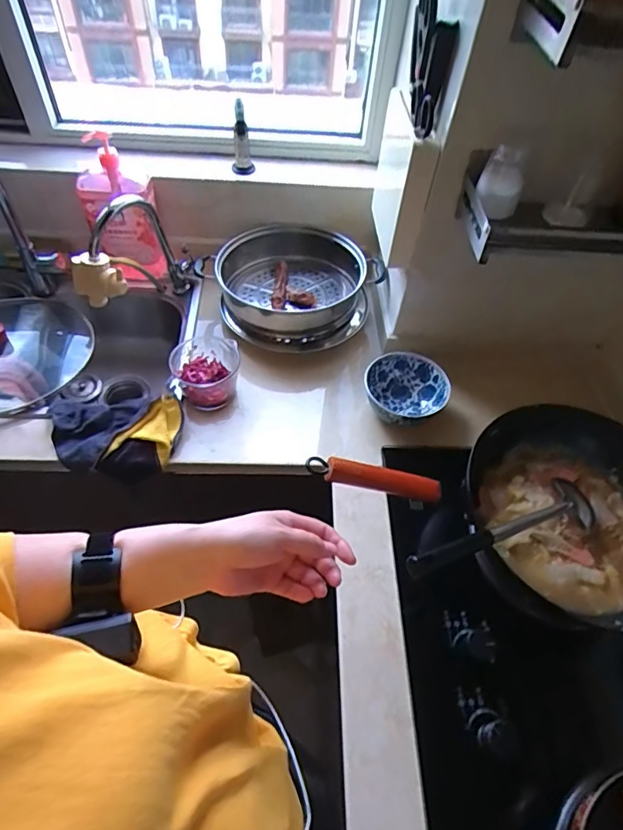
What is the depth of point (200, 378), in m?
0.815
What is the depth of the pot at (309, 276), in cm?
98.9
